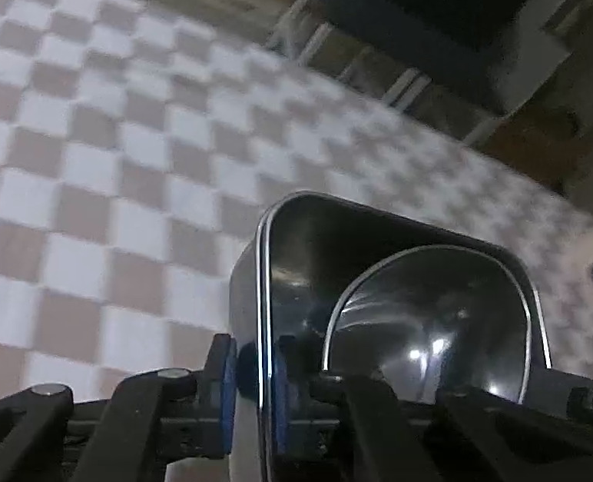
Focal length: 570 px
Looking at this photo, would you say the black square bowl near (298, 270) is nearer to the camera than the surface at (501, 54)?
yes

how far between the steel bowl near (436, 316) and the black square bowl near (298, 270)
I'd say 5.9 centimetres.

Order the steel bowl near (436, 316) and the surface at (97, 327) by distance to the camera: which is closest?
It's the steel bowl near (436, 316).

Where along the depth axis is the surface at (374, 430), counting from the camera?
That's 8.8 centimetres.

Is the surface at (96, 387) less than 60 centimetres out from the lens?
yes

